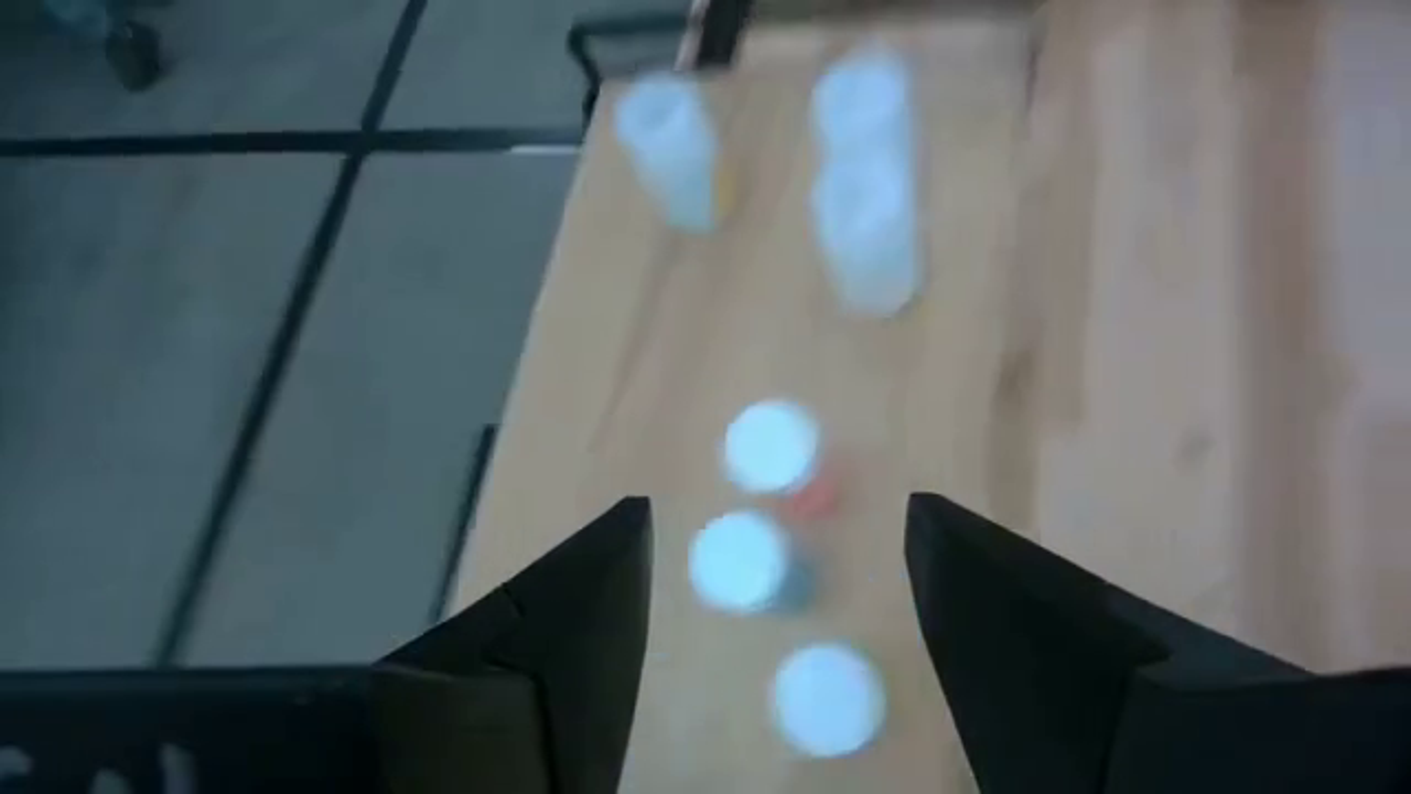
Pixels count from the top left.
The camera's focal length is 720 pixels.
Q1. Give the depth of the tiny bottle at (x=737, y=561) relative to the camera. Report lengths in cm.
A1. 19.0 cm

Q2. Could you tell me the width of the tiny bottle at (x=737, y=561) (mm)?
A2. 28 mm

